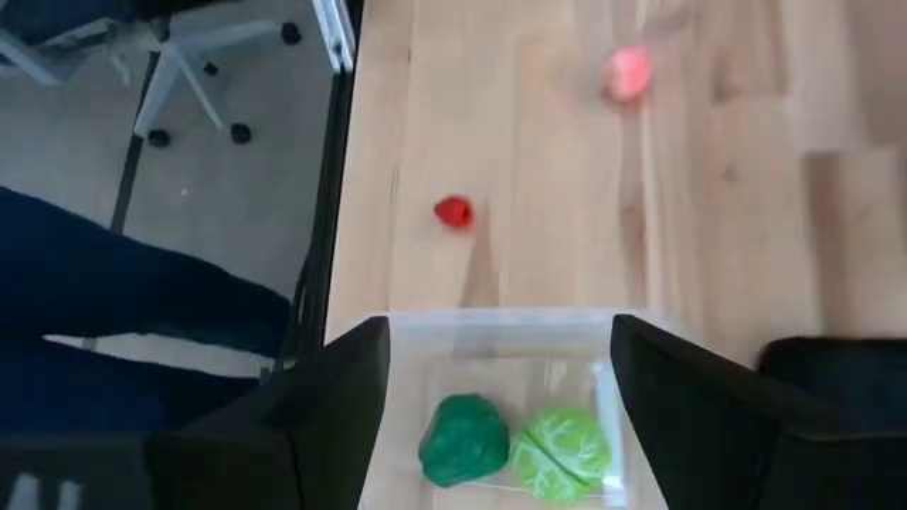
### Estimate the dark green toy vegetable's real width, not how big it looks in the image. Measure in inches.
2.0

